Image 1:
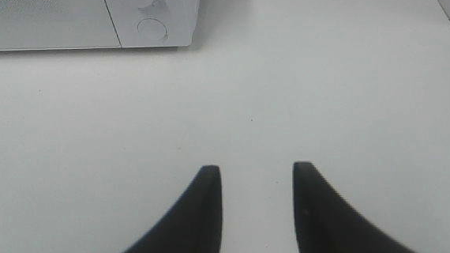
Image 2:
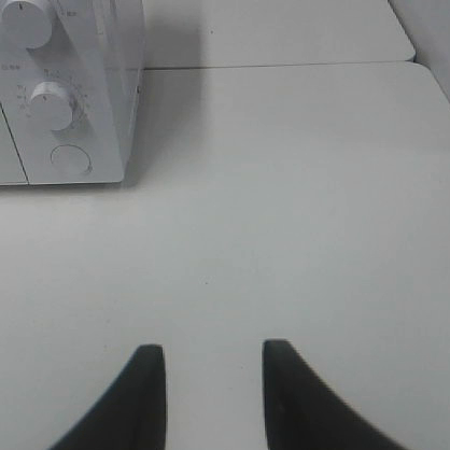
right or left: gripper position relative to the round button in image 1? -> right
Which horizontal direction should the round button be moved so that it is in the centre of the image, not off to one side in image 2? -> right
